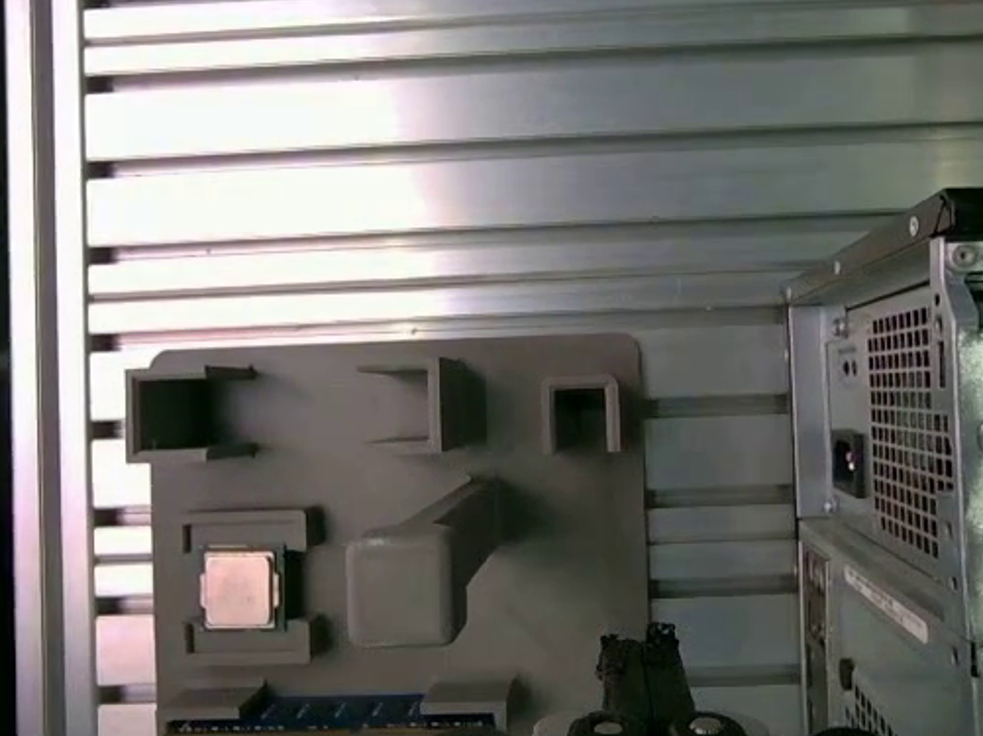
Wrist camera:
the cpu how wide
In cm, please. 3.3
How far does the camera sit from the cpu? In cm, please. 32.8
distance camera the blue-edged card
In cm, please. 31.8
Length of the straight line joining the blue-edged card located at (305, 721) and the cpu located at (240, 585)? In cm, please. 6.3
